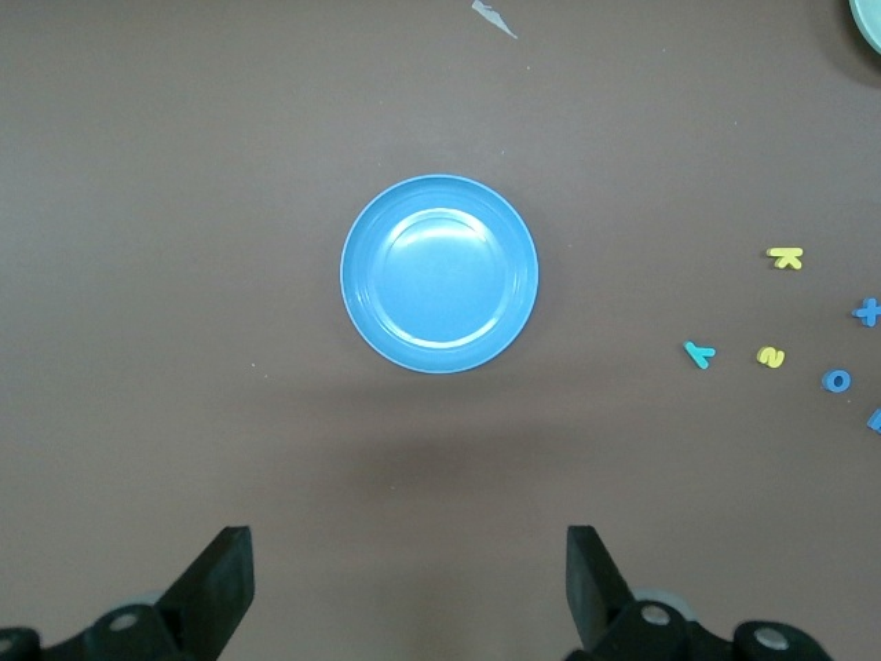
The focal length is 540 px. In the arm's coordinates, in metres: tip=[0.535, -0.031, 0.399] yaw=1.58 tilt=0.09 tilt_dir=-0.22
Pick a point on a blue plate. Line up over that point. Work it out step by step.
Blue plate: at (438, 269)
Where the gripper would land: (442, 330)
Error right in the image ≈ -0.002 m
Error up in the image ≈ 0.062 m
Image right, in the arm's axes = (cos(yaw), sin(yaw)) = (cos(1.58), sin(1.58)) = (-0.009, 1.000)
Image up, in the arm's axes = (-sin(yaw), cos(yaw)) = (-1.000, -0.009)
Move = error right · image right + error up · image up = -0.002 · (-0.009, 1.000) + 0.062 · (-1.000, -0.009) = (-0.062, -0.003) m
Target = tip + move = (0.535, -0.031) + (-0.062, -0.003) = (0.473, -0.034) m
Length of the move = √((-0.062)² + (-0.003)²) = 0.062 m
Already lined up (within 0.02 m)? 0.062 ≥ 0.02, so no
